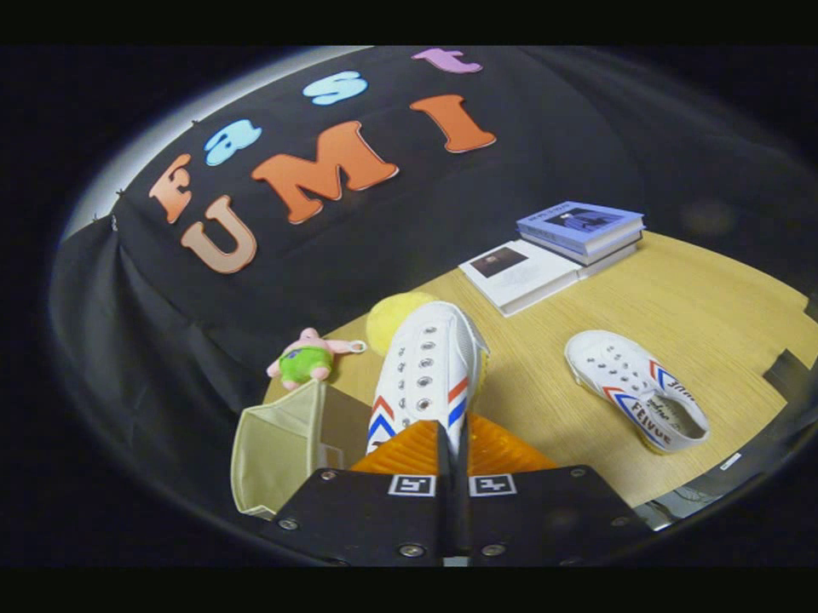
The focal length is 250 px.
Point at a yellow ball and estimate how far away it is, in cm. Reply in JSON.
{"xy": [391, 316], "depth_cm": 41.9}
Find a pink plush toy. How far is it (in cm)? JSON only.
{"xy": [308, 355], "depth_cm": 48.3}
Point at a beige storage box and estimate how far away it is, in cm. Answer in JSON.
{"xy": [276, 447], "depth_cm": 28.6}
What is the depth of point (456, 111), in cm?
51.1
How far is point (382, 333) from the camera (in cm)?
41.8
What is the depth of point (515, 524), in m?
0.046
